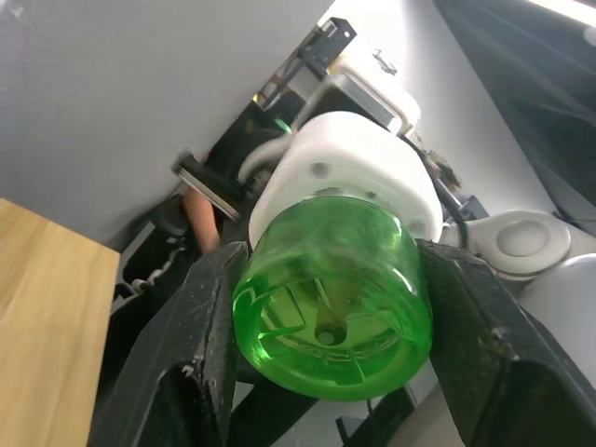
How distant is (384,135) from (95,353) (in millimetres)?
412

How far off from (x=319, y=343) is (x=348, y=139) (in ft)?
0.192

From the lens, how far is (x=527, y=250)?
0.924 ft

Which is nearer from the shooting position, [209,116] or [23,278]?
[23,278]

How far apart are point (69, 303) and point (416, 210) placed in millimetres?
449

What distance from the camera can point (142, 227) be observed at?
0.920 m

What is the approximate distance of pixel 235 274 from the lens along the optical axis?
85mm

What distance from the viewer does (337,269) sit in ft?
0.241

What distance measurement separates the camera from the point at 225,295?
7.5 centimetres

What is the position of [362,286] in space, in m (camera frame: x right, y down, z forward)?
(0.013, 0.013, 0.074)

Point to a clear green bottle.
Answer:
(330, 304)

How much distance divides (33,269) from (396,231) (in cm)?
47.6

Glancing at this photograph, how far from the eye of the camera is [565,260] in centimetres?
26.7

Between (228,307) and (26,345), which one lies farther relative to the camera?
(26,345)

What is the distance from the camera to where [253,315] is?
0.260ft

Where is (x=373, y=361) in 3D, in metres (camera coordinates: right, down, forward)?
(0.017, 0.030, 0.081)

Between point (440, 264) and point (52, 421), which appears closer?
point (440, 264)

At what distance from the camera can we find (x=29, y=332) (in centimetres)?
36.5
